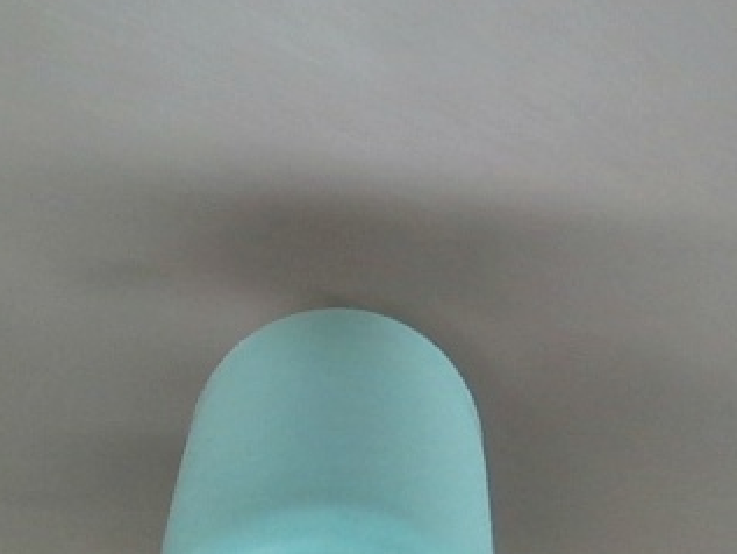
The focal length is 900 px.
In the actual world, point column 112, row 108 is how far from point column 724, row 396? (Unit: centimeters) The 3D distance between point column 112, row 108 and point column 724, row 396 comes to 20.0 cm.
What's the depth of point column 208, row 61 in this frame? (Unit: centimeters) The camera is separated from point column 208, row 61 by 25.3 cm.
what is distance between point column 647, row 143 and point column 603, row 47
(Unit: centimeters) Measured in 3D, the distance from point column 647, row 143 to point column 603, row 47 is 3.0 cm.
